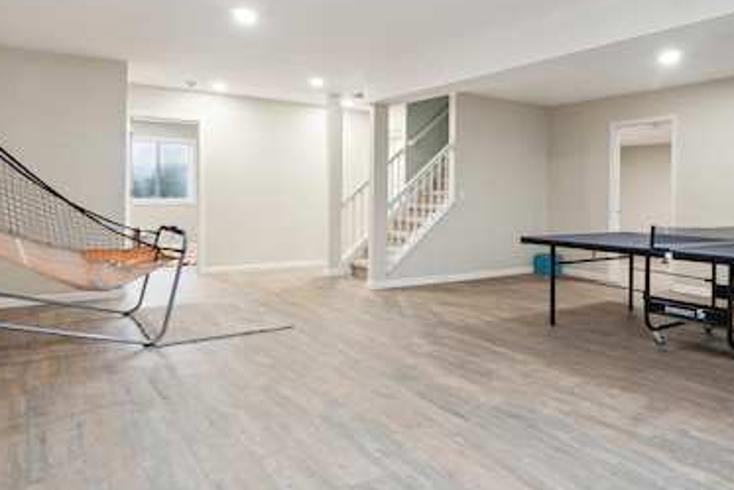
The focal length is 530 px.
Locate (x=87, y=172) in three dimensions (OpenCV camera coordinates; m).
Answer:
(-2.87, -0.80, 6.09)

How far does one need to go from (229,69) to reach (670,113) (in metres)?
5.38

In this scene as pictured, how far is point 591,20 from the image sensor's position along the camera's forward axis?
3.54 meters

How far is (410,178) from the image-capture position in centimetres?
792

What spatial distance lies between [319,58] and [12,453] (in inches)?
164

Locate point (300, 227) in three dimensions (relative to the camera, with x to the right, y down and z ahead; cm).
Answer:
(-98, -31, 864)

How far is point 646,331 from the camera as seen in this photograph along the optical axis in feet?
14.4

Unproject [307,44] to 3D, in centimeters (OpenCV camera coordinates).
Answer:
(-52, -190, 501)

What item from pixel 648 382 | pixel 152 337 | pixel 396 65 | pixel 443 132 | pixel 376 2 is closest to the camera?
pixel 648 382

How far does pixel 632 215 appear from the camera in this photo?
10626 millimetres

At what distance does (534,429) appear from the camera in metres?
2.64

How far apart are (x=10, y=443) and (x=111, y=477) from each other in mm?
700

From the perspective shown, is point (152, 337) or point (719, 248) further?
point (152, 337)

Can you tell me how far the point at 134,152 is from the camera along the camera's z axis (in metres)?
9.96

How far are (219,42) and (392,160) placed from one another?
9.24 feet

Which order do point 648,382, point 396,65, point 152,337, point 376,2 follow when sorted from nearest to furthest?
point 648,382 < point 376,2 < point 152,337 < point 396,65

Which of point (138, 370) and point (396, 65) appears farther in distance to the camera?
point (396, 65)

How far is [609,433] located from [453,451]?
0.80m

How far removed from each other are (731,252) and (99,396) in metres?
4.08

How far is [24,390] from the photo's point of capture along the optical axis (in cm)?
354

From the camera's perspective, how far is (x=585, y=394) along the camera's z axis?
3.06m

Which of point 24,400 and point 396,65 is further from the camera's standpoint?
point 396,65

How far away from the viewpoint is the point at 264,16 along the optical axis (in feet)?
14.0
